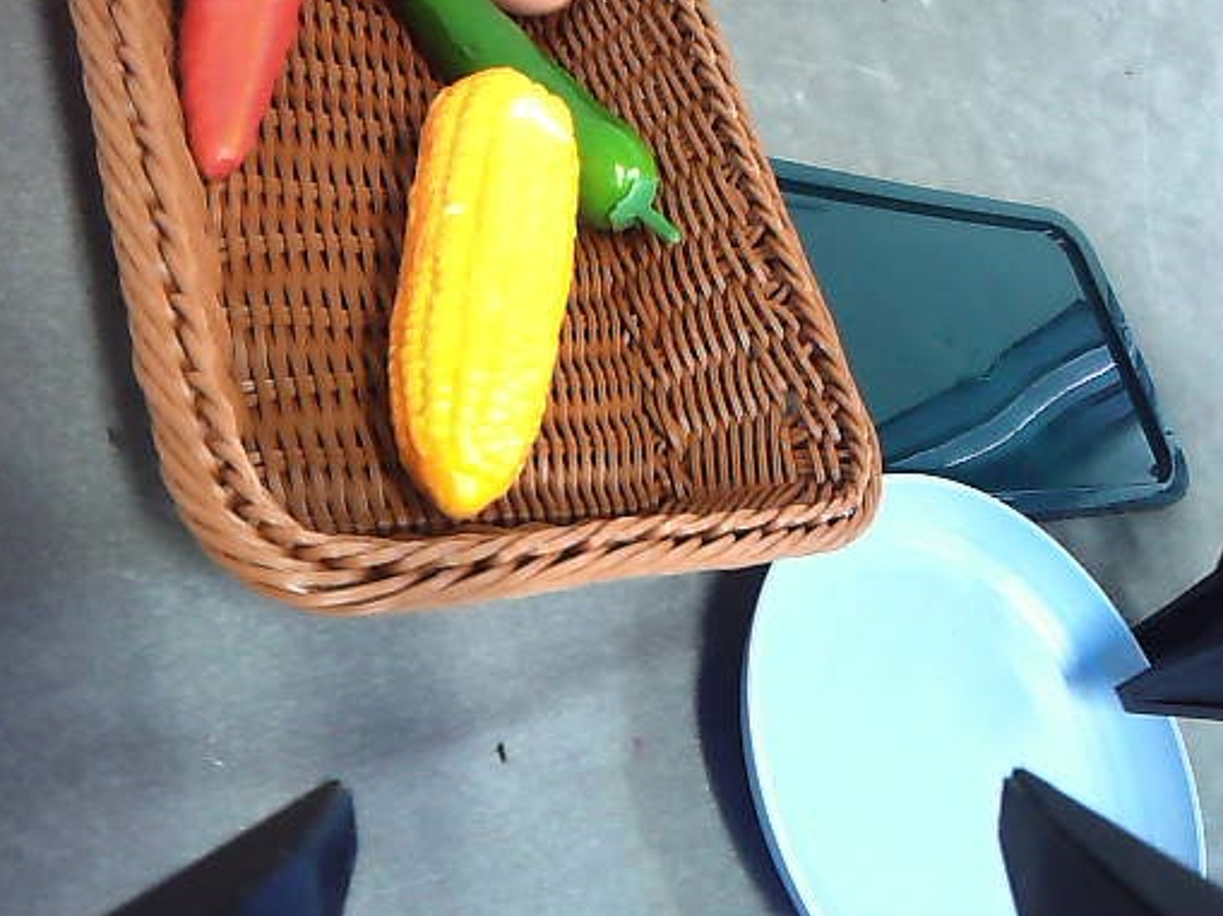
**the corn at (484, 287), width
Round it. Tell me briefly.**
Something like 4cm.

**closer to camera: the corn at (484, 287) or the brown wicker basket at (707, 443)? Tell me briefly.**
Looks like the corn.

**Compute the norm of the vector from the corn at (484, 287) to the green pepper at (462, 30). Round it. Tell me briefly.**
roughly 12cm

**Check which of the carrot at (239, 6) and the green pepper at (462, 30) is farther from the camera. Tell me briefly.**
The green pepper is farther.

